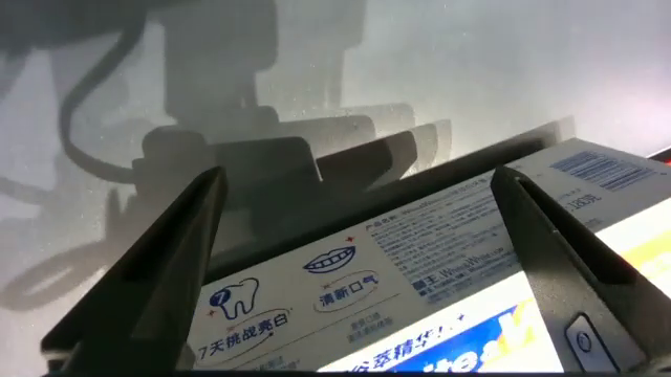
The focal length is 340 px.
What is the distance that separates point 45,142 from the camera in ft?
0.400

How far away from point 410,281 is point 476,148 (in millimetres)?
87

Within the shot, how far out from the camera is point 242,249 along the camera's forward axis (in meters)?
0.157

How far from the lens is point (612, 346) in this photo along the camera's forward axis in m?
0.074

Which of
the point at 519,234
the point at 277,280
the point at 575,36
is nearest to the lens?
the point at 519,234

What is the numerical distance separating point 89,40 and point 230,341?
115 mm

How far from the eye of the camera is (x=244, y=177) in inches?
5.74

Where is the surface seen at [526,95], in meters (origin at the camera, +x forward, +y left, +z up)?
(0.171, -0.096, 0.049)

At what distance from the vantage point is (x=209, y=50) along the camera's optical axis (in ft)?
0.426

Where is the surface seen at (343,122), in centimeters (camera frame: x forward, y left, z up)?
(14.9, -0.4, 3.1)

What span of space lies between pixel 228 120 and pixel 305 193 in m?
0.045

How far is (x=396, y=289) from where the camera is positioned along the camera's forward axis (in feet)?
0.392

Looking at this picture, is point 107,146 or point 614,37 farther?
point 614,37

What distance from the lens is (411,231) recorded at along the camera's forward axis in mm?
143

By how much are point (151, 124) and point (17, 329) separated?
9.8cm

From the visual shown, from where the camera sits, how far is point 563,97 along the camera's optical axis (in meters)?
0.178

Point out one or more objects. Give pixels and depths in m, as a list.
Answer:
- box (420, 284): 0.120 m
